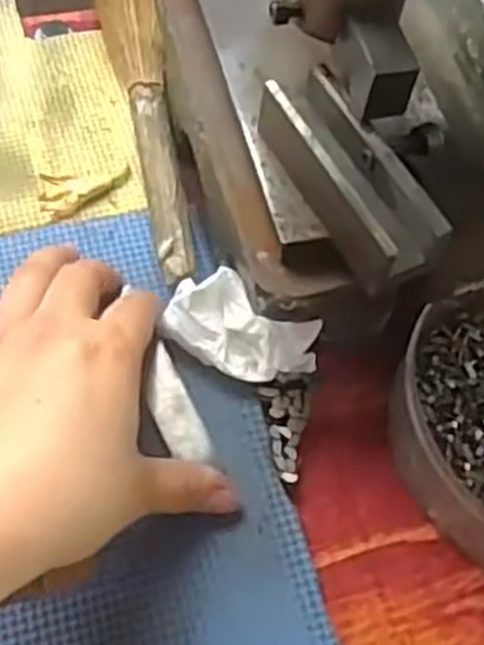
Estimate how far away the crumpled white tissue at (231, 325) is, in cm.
37.1
